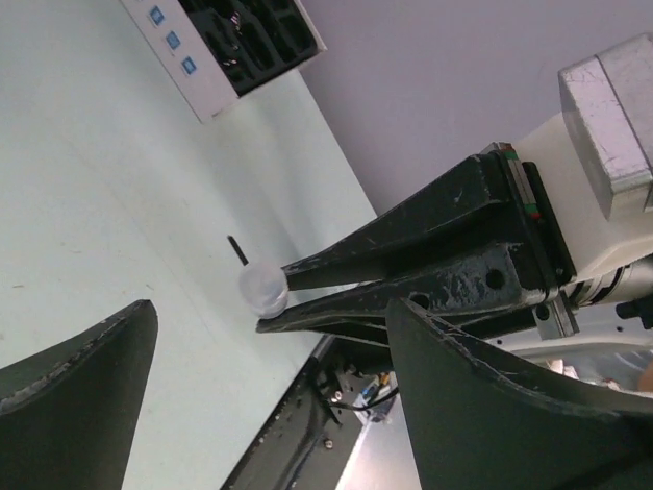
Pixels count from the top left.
(1) How wide is the translucent white cap where the fingers would close on it, in millimeters?
Solution: 22 millimetres.
(2) Checking: how far is the translucent white cap from my camera right now?
A: 300 millimetres
B: 148 millimetres
C: 211 millimetres
Solution: C
